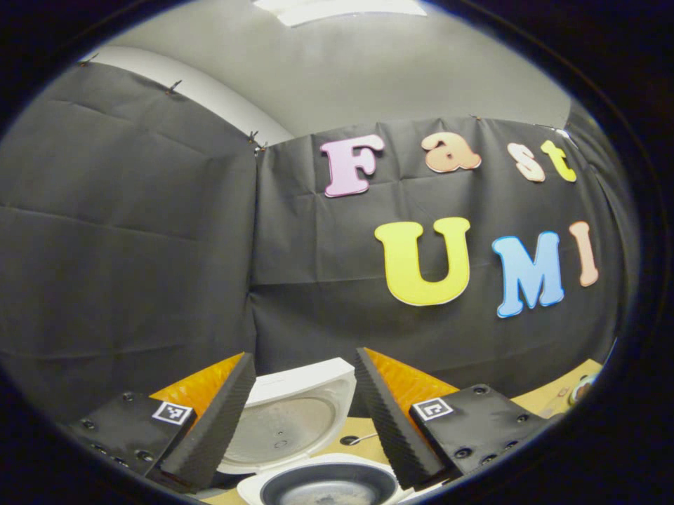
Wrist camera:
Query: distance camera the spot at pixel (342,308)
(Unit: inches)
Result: around 31.1 inches
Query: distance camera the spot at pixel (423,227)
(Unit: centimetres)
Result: around 78.9 centimetres
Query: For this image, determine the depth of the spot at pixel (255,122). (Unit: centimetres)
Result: around 197.9 centimetres
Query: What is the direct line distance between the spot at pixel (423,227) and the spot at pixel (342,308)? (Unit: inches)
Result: around 17.7 inches
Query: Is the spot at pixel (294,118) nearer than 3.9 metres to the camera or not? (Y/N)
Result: Y
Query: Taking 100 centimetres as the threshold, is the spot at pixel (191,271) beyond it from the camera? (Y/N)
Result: N
